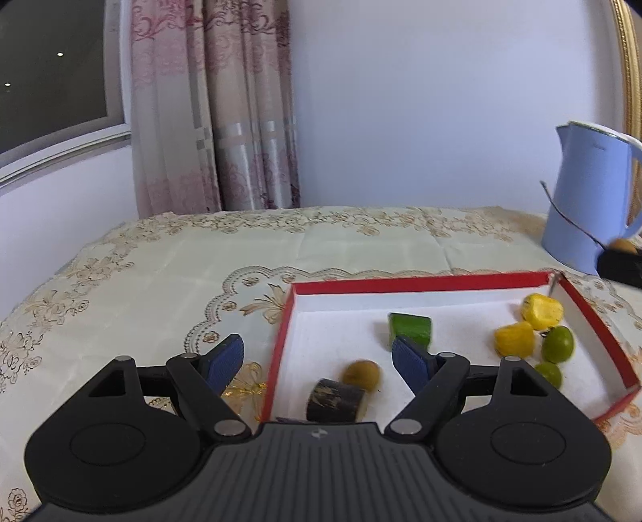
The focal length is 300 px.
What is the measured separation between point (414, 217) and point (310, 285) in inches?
12.37

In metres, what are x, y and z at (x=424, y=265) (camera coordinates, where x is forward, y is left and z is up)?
(0.384, -0.141, 0.003)

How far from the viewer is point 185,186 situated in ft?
2.527

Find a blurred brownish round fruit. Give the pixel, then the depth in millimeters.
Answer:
(361, 374), 207 millimeters

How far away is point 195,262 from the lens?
0.422 metres

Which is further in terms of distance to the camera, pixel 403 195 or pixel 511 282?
pixel 403 195

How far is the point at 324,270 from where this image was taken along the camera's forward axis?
0.388 metres

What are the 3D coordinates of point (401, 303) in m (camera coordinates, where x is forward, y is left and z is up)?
(0.301, -0.085, -0.038)

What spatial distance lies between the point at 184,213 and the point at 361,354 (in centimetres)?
70.0

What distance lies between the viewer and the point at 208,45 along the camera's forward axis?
0.658m

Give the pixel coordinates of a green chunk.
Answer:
(409, 328)

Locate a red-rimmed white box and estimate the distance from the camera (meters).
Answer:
(421, 283), 0.296 meters

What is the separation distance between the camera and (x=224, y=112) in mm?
768

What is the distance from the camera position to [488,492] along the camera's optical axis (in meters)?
0.036

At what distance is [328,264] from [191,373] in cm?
32.3

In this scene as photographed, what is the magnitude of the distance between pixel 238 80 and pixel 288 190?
0.471 m

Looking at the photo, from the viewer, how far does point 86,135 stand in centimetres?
61.6

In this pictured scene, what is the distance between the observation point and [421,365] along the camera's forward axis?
0.354ft

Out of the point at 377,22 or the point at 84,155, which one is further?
the point at 377,22

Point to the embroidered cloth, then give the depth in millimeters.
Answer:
(161, 273), 401 millimeters

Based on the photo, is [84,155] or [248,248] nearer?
[248,248]
